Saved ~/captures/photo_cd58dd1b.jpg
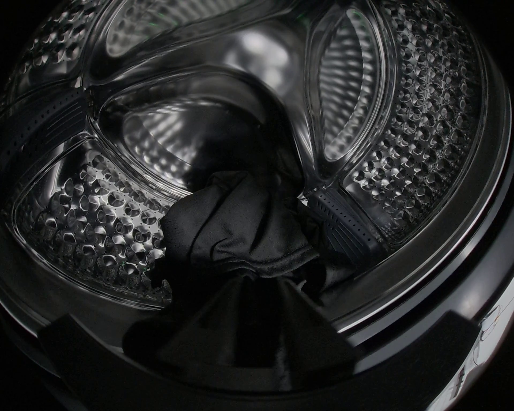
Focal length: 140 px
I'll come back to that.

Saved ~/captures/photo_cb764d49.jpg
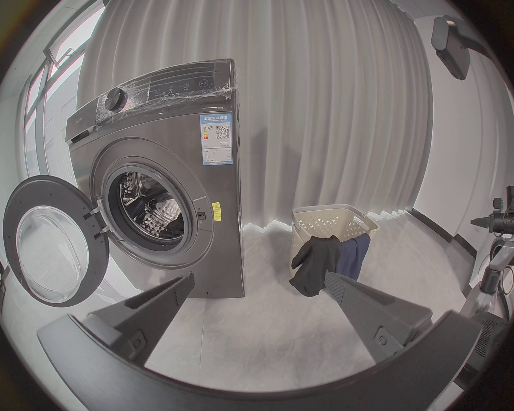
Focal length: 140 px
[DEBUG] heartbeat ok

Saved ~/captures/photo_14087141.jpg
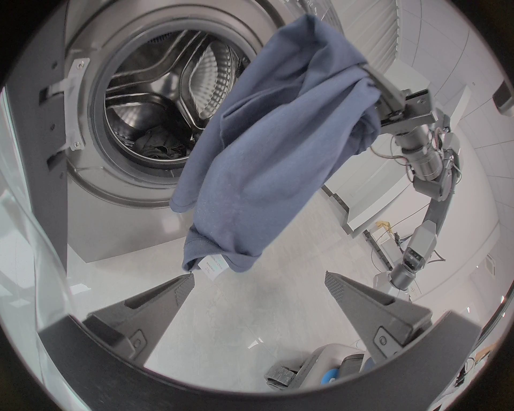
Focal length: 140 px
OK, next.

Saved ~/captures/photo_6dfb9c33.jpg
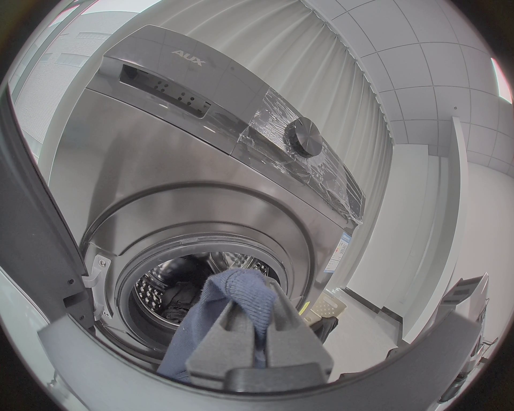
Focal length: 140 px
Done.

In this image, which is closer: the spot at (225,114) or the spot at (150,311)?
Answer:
The spot at (225,114) is closer.
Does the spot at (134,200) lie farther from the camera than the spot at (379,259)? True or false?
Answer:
false
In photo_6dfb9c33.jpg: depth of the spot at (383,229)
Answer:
It's 64.2 inches away.
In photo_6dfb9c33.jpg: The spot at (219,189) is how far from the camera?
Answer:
About 6.4 inches.
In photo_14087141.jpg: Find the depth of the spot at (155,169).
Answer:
It's about 10.5 inches away.
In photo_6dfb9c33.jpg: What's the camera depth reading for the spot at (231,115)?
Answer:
Close to 5.3 inches.
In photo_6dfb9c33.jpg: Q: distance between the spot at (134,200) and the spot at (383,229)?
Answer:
I get 101.6 inches.
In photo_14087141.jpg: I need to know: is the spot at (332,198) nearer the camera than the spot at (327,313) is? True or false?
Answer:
false
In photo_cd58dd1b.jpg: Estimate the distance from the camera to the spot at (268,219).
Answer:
Estimated at 4.9 inches.
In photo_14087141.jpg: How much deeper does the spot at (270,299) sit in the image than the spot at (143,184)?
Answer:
Roughly 12.1 inches farther from the camera.
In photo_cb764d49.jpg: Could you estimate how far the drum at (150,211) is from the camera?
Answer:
Roughly 25.2 inches.
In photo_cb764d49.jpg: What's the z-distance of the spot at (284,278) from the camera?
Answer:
It's 26.9 inches away.
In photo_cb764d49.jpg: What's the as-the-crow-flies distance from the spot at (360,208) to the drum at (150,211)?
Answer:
roughly 65.7 inches
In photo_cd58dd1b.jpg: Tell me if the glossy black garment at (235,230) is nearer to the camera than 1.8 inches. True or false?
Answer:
false
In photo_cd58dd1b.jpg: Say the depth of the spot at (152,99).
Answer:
The depth is 4.8 inches.
